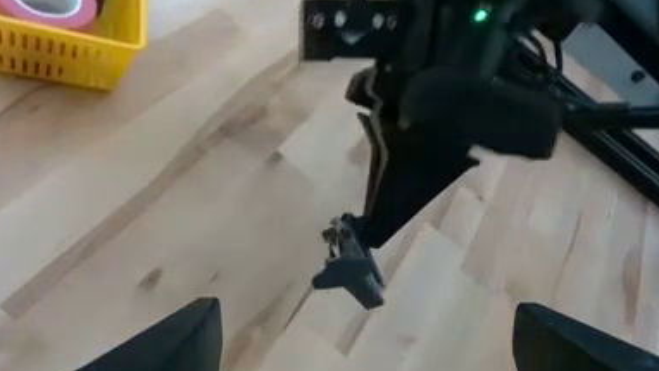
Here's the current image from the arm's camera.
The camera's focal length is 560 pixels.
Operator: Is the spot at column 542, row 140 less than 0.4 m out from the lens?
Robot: yes
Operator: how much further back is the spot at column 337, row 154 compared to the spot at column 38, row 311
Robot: By about 0.179 m.
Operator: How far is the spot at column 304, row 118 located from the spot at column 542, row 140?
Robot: About 0.273 m, straight-line.
